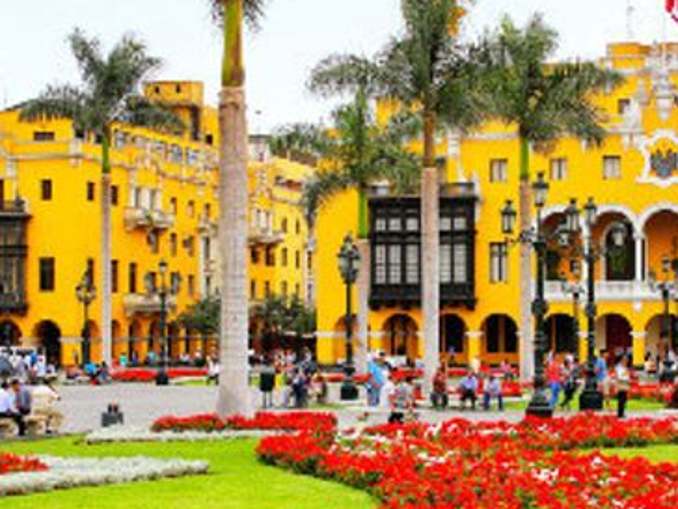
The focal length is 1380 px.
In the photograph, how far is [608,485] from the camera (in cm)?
1403

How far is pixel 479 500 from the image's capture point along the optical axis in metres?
13.2

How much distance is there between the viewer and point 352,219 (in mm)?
65306

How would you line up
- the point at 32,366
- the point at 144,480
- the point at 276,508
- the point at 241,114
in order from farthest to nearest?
the point at 32,366 > the point at 241,114 > the point at 144,480 > the point at 276,508

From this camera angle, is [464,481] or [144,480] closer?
[464,481]

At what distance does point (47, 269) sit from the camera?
6970 cm

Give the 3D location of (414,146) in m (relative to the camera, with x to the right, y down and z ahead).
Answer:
(3.41, -4.86, 62.49)

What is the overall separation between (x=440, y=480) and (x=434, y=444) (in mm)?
4618

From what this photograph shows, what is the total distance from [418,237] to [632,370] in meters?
14.0

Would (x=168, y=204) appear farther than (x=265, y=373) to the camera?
Yes

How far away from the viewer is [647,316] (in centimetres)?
5934

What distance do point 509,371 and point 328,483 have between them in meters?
32.8

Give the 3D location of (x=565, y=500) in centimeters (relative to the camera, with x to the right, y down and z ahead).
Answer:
(212, 230, 1278)

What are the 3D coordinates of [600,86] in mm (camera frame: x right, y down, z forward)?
(7952, -5094, 41911)

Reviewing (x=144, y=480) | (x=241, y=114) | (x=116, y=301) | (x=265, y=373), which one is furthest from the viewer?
(x=116, y=301)

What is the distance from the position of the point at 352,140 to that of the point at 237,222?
23.5 metres

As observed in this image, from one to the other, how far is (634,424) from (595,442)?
78.2 inches

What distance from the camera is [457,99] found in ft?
115

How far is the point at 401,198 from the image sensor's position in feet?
209

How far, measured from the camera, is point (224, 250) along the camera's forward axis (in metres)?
24.3

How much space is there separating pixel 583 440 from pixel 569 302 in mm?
41601

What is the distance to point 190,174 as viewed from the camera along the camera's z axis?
7940 centimetres
